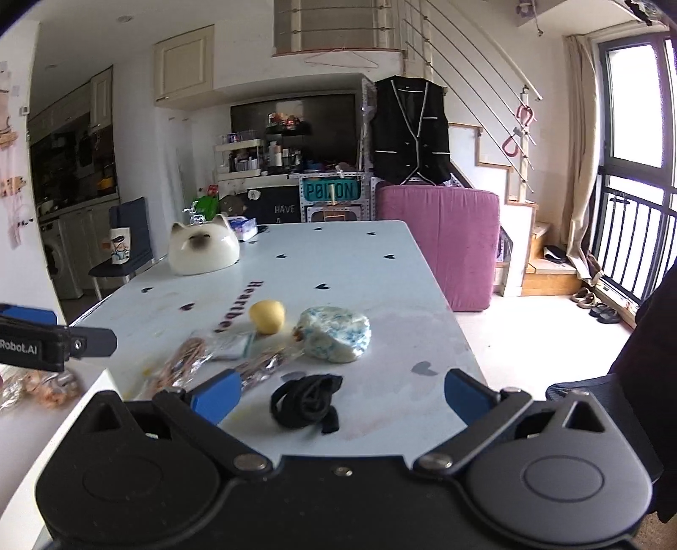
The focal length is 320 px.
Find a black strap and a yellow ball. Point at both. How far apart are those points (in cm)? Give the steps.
Black strap: pixel (309, 402), depth ≈ 27.2 cm
Yellow ball: pixel (267, 316), depth ≈ 41.8 cm
Offset in the image plane ≈ 10.0 cm
Depth offset = 41.8 − 27.2 = 14.6 cm
Distance = √(offset in the image plane² + depth offset²) = √(10.0² + 14.6²) = 17.7 cm
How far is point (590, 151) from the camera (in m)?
1.734
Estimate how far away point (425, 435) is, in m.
0.262
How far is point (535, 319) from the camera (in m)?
1.796
